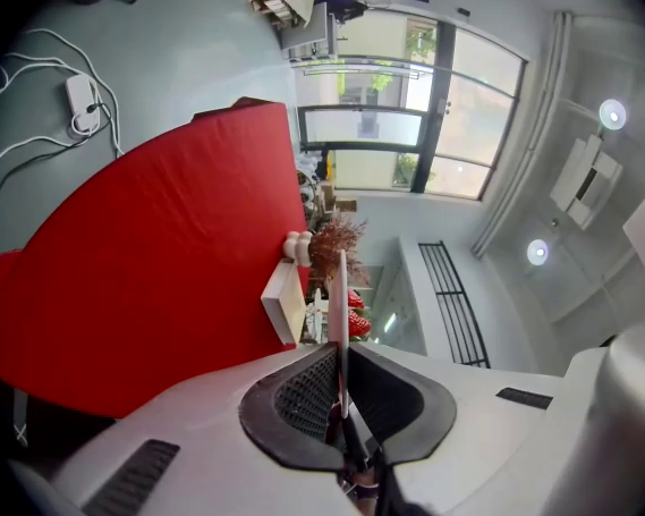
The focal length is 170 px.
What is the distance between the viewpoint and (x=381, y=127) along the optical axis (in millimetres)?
2663

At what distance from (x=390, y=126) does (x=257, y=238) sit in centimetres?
361.4

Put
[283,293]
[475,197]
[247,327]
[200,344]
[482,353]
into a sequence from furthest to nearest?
[475,197] → [482,353] → [283,293] → [247,327] → [200,344]

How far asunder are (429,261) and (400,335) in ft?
6.782

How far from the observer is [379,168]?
3.291m

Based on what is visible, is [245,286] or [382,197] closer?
[245,286]

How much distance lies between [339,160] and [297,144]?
92.3cm

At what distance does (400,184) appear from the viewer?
11.456 feet

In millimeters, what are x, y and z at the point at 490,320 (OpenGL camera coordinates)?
(3539, -1351, -2547)

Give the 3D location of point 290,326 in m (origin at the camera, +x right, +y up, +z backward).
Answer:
(-0.086, -0.179, -0.434)

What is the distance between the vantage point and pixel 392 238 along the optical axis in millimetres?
4210

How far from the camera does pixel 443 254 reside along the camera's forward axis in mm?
3871

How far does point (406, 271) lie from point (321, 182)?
261.4 cm

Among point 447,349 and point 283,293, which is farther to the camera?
point 447,349

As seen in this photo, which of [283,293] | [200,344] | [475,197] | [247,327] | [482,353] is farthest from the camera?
[475,197]

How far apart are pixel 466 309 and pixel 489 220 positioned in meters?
2.425

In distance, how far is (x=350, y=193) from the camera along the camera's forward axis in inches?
139.25

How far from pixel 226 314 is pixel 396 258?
16.544 ft

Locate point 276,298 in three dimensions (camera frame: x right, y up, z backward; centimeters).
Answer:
(-10.4, -9.1, -37.3)

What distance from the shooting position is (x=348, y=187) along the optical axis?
3725 millimetres

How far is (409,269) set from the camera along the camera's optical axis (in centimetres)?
348.6

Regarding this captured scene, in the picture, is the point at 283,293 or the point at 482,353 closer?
the point at 283,293

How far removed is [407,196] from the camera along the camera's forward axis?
332.9 centimetres
